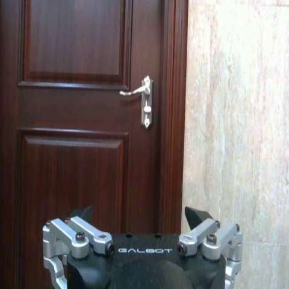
1. Find the distance between point (x=254, y=58) and the camera.
A. 44.4cm
B. 69.3cm
B
2. What distance separates point (x=59, y=205) from the camera?
A. 19.8cm
B. 31.0cm
C. 76.2cm
D. 48.6cm
C
3. Compute the norm of the vector from point (x=59, y=205) to the door at (x=78, y=120).
A. 7.5cm
B. 14.2cm
C. 50.8cm
D. 26.8cm
D
